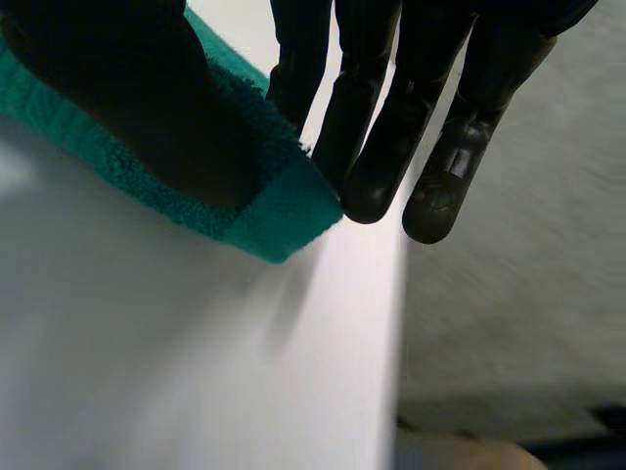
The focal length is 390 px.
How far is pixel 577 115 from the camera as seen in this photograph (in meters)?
0.578

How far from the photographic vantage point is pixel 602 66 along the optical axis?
1.755ft

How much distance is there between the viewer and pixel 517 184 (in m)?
0.670

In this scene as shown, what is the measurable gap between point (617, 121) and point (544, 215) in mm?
185

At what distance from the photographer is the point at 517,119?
60.8 centimetres

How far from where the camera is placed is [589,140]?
1.949 feet

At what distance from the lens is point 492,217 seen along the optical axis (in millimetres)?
722

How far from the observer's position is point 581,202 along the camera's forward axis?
65.1 cm

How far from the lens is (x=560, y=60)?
546 millimetres

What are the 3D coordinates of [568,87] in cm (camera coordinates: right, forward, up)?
(38.2, 56.3, 21.2)

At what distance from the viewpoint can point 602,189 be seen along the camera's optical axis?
0.628 metres

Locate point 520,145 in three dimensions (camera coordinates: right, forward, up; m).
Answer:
(0.347, 0.629, 0.142)

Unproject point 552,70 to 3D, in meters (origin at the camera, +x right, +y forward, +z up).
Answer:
(0.353, 0.556, 0.236)
